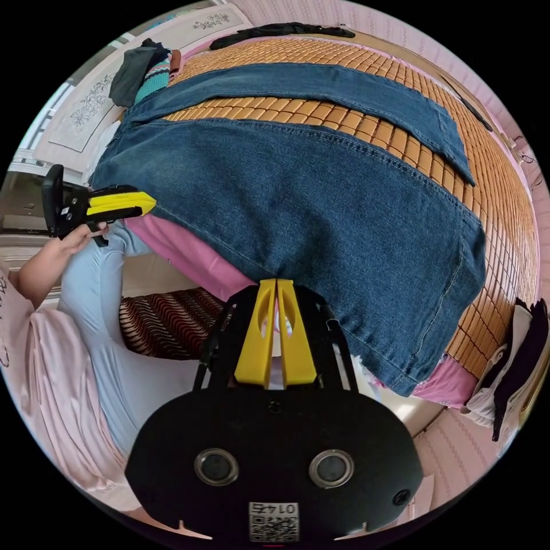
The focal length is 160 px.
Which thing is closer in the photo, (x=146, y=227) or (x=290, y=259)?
(x=290, y=259)

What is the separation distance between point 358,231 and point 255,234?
0.107m

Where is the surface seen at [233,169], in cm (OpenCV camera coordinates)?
(-5.4, -13.8, 16.8)

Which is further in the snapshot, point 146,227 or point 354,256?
point 146,227

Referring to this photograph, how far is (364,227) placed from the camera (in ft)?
0.472

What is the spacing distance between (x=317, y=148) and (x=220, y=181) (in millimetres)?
123

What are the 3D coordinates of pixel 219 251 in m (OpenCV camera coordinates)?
(-0.066, -0.035, 0.177)

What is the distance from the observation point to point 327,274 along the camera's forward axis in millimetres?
154

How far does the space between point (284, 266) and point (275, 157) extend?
12.9 centimetres

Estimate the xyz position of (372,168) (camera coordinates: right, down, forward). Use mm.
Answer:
(106, -125, 133)

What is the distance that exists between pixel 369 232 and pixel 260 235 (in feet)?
0.371

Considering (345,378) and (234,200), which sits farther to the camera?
(234,200)

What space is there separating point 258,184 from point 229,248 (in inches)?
3.16

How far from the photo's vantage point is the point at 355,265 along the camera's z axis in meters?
0.148

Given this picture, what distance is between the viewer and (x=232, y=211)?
0.169 metres

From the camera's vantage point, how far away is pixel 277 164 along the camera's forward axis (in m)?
0.157

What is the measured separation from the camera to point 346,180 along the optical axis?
0.143 metres

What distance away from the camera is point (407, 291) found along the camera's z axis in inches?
5.42

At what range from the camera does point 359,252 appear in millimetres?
146

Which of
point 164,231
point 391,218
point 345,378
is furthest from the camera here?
point 164,231

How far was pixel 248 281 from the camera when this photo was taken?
0.572ft

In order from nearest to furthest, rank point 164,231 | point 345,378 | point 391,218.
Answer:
1. point 345,378
2. point 391,218
3. point 164,231

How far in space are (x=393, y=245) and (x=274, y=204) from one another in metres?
0.132
